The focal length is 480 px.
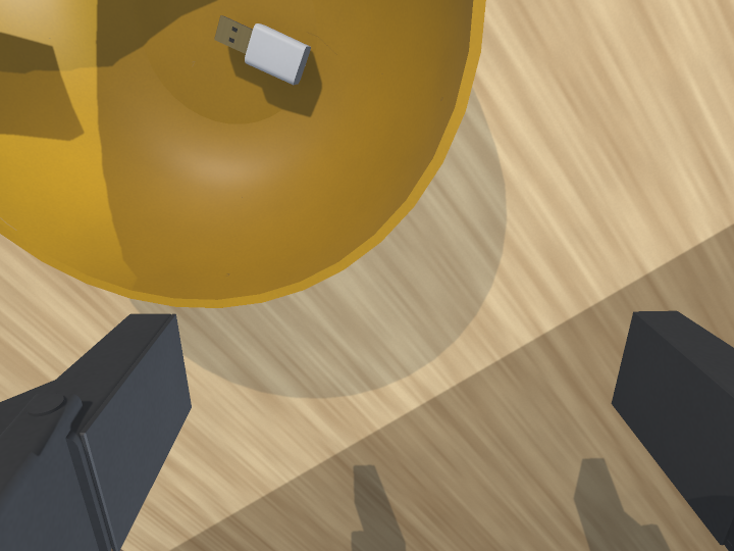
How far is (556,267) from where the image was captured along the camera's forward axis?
0.679ft

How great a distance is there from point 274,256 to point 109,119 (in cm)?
8.2

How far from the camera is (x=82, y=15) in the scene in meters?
0.166

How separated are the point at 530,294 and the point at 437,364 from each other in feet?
0.178

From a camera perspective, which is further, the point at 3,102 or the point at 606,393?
the point at 606,393

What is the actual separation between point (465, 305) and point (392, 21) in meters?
0.119

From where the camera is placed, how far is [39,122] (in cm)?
16.3

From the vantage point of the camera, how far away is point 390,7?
0.154 metres

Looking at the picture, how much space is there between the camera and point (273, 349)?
23.0 cm

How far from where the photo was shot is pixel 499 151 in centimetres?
18.8

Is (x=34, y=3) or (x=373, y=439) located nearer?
(x=34, y=3)

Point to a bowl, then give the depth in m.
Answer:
[220, 140], 0.186 m

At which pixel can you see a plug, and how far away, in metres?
[265,49], 0.162 metres

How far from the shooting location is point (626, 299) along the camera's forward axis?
0.211 m

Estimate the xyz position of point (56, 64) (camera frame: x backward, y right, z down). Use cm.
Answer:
(-16.6, -10.7, -7.3)

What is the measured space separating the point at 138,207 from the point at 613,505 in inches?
10.93

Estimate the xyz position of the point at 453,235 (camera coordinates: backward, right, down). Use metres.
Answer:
(-0.203, 0.036, -0.017)

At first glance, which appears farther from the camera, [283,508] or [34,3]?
[283,508]

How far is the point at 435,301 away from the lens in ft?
0.709
